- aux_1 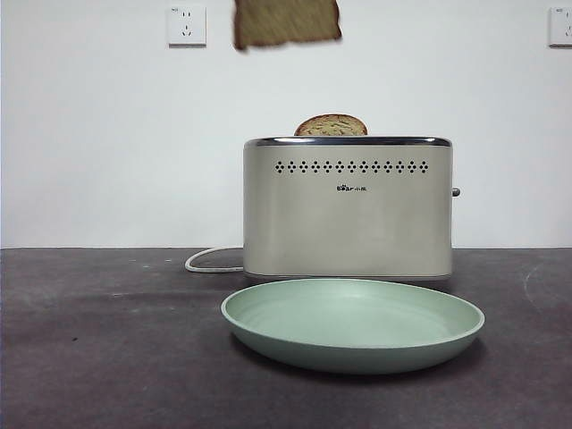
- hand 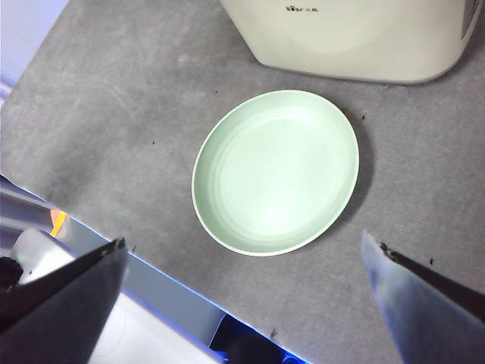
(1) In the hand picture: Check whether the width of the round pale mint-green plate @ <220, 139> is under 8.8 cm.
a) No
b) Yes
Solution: a
